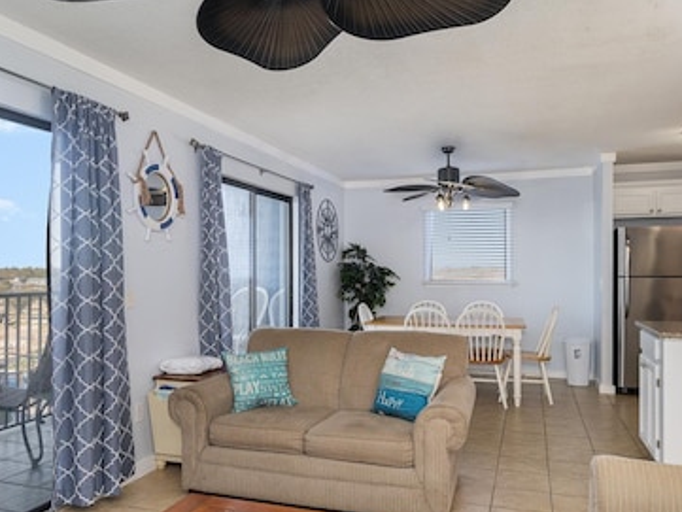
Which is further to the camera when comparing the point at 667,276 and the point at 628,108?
the point at 667,276

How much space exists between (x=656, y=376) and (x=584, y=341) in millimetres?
2944

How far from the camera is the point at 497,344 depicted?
5745mm

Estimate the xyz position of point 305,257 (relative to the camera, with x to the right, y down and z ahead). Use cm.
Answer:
(-38, 3, 596)

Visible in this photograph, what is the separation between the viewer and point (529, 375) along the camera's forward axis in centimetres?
672

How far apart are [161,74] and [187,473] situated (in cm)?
236

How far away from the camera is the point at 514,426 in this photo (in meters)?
4.61

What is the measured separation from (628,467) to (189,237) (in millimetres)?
3150

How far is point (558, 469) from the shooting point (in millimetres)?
3607

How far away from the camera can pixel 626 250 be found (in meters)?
5.94

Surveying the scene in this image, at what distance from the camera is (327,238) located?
6.93m

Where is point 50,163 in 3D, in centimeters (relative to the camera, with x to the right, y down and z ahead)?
(-156, -49, 307)

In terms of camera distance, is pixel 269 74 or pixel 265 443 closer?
pixel 265 443

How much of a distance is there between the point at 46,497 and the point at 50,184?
5.55 feet

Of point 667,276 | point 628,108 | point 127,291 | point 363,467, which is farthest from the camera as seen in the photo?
point 667,276

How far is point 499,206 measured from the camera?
6959mm

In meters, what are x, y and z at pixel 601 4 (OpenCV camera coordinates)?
(1.18, -1.13, 2.72)

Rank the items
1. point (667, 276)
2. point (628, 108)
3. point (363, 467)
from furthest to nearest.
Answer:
point (667, 276)
point (628, 108)
point (363, 467)

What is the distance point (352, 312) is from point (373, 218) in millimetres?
1275

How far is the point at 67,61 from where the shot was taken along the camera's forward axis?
314 centimetres

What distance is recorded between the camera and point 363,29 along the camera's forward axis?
4.88ft

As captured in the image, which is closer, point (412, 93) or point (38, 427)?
point (38, 427)

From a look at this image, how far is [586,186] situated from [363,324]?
3.08 meters
